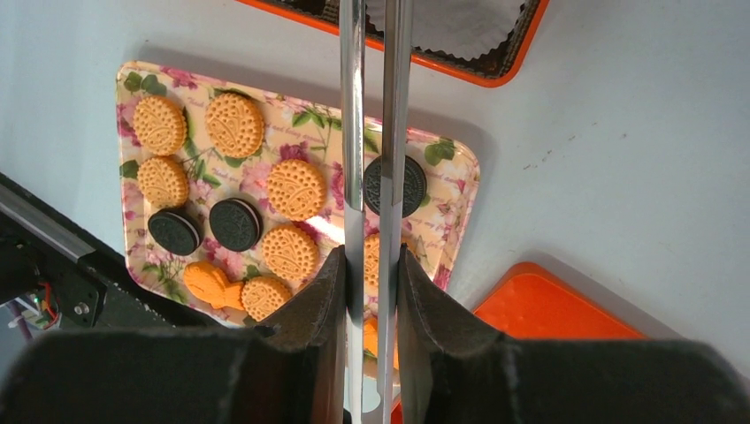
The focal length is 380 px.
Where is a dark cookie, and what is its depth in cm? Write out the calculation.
Pixel: (235, 221)
Edges: (224, 199), (248, 248)
Span in the image = √((248 − 224)² + (248 − 199)²) = 55 px
Physical span ≈ 4.5 cm
Depth = focal length × physical span ÷ span in the image = 380 × 4.5 ÷ 55 = 31.1 cm
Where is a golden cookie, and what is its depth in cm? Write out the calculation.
Pixel: (233, 114)
Edges: (235, 94), (235, 157)
Span in the image = 157 − 94 = 63 px
Physical span ≈ 4.7 cm
Depth = focal length × physical span ÷ span in the image = 380 × 4.7 ÷ 63 = 28.3 cm
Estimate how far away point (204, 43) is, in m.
0.29
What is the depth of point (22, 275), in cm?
40.1
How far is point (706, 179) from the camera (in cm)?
22.5
